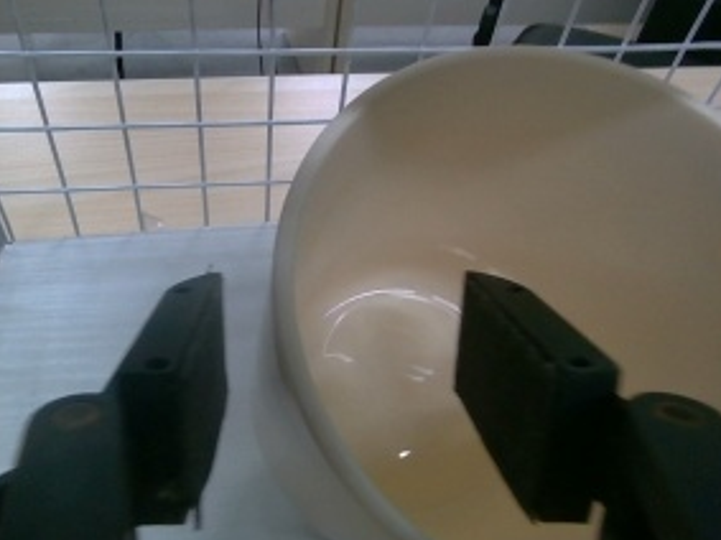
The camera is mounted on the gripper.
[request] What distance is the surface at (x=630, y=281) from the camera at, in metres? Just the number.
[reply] 0.16
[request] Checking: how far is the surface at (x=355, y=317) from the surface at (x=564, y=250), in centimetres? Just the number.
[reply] 6
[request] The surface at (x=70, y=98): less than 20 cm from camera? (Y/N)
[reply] N
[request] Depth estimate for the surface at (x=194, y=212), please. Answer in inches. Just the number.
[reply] 9
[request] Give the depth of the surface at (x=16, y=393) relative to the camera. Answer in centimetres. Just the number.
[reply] 15
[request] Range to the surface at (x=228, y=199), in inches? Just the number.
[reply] 10
